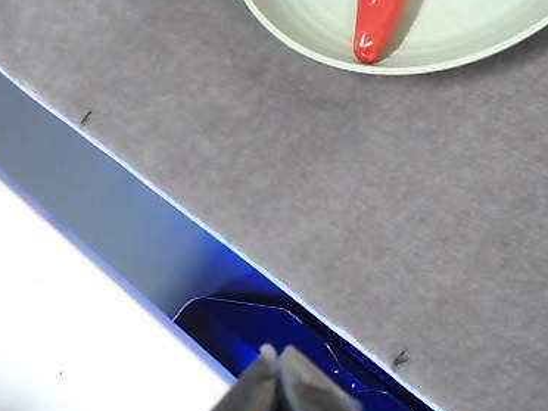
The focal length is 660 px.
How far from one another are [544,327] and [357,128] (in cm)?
12.7

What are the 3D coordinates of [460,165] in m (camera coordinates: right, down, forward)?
(0.087, -0.019, 0.312)

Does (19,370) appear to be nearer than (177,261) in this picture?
Yes

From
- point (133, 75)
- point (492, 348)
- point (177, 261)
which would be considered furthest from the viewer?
point (177, 261)

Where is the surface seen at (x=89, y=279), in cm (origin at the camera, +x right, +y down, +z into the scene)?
(-9.8, 3.9, 35.0)

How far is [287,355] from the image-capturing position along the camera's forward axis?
0.415 feet

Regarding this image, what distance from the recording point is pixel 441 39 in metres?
0.326

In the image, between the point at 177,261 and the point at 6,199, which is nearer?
the point at 6,199

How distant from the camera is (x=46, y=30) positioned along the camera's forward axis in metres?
0.403

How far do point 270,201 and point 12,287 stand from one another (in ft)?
0.495

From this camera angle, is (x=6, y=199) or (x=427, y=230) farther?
(x=6, y=199)

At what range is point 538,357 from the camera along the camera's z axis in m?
0.280

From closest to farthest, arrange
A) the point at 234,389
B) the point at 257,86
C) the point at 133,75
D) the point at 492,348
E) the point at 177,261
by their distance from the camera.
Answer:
1. the point at 234,389
2. the point at 492,348
3. the point at 257,86
4. the point at 133,75
5. the point at 177,261

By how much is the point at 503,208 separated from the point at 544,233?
21mm

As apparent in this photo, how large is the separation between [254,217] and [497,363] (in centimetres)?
13.4

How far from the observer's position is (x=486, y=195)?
0.999 feet

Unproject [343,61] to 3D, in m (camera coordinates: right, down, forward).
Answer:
(0.034, -0.071, 0.329)

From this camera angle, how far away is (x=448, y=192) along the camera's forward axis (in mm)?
310

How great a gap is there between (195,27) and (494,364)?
235 mm

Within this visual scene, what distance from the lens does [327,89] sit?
1.122 ft

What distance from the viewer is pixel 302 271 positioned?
12.62 inches

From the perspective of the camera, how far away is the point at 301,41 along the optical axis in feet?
1.123

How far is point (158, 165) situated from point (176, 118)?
28 mm
